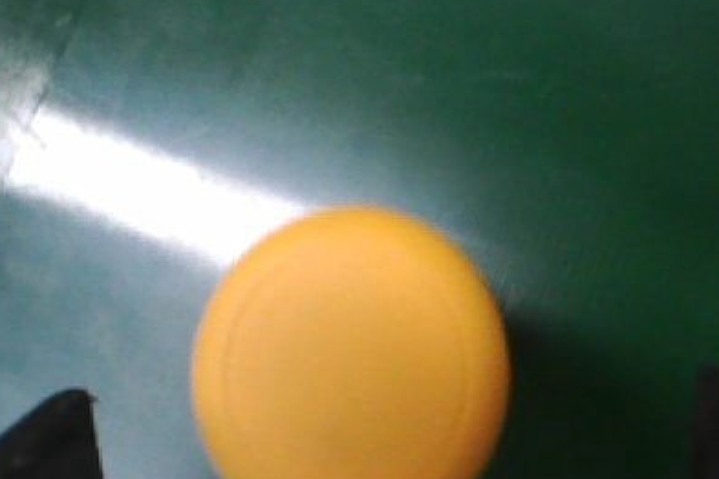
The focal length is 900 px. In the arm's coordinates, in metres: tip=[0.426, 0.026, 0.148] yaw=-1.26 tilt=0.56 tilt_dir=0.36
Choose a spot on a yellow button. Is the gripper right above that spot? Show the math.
Yellow button: pixel (352, 361)
Spot straight below the gripper: (408, 450)
Offset right in the picture ≈ -0.007 m
Offset up in the picture ≈ 0.012 m
Picture right, in the arm's axes = (cos(yaw), sin(yaw)) = (cos(-1.26), sin(-1.26)) = (0.306, -0.952)
Picture up, in the arm's axes = (-sin(yaw), cos(yaw)) = (0.952, 0.306)
Move = offset right * picture right + offset up * picture up = -0.007 * (0.306, -0.952) + 0.012 * (0.952, 0.306) = (0.009, 0.010) m
New position = tip + move = (0.426, 0.026) + (0.009, 0.010) = (0.435, 0.036) m
Distance to move = sqrt(0.009^2 + 0.010^2) = 0.013 m
Lined up (within 0.02 m)? 0.013 < 0.02, so yes
